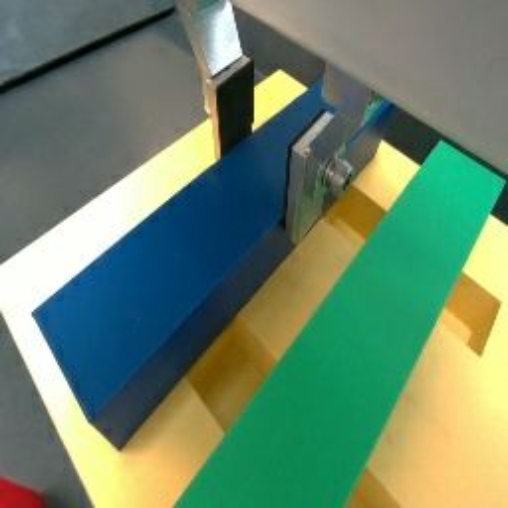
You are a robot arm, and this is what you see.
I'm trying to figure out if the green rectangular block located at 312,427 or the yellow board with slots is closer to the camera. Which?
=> The green rectangular block
